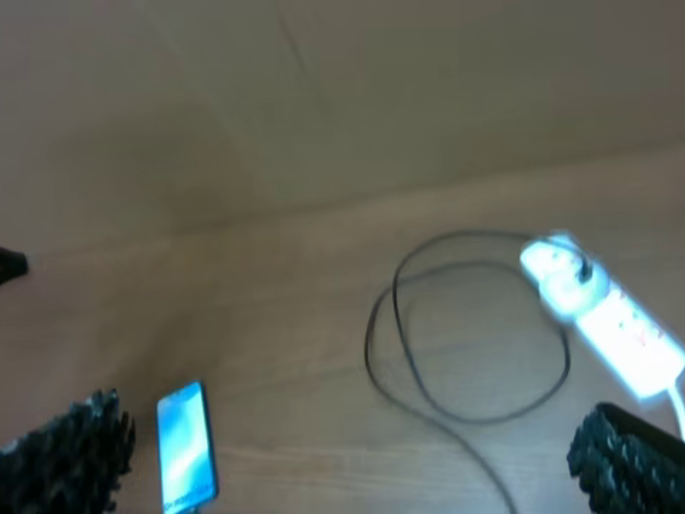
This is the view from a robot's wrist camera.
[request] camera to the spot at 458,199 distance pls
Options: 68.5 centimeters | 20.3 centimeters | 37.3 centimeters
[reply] 68.5 centimeters
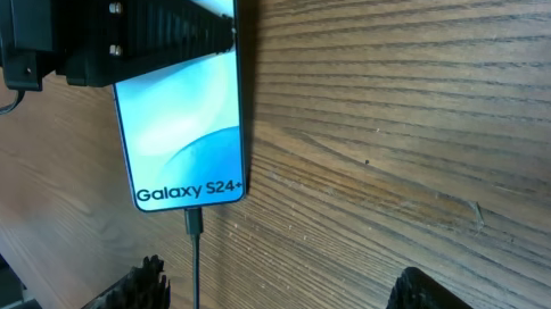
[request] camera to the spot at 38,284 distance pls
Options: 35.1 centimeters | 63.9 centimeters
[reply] 63.9 centimeters
